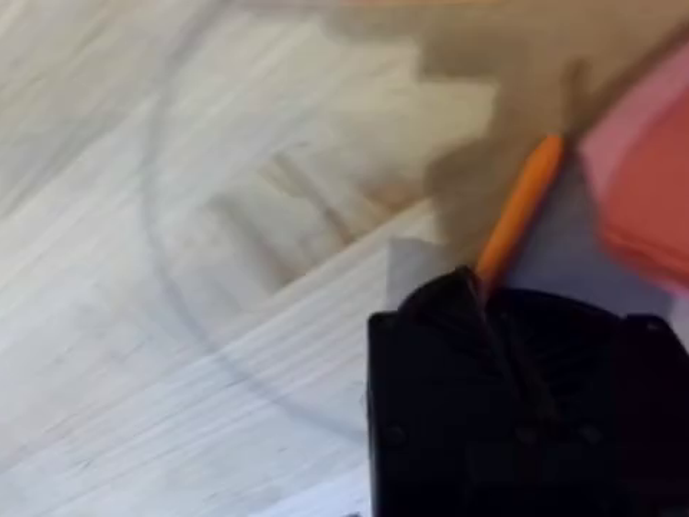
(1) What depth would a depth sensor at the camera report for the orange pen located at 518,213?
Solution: It's 18.9cm away.
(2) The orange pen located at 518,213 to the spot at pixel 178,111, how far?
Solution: approx 13.6cm
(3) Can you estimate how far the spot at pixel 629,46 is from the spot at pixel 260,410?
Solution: The distance is about 20.6cm.
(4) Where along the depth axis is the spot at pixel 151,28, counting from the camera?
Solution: I'd say 20.0cm.
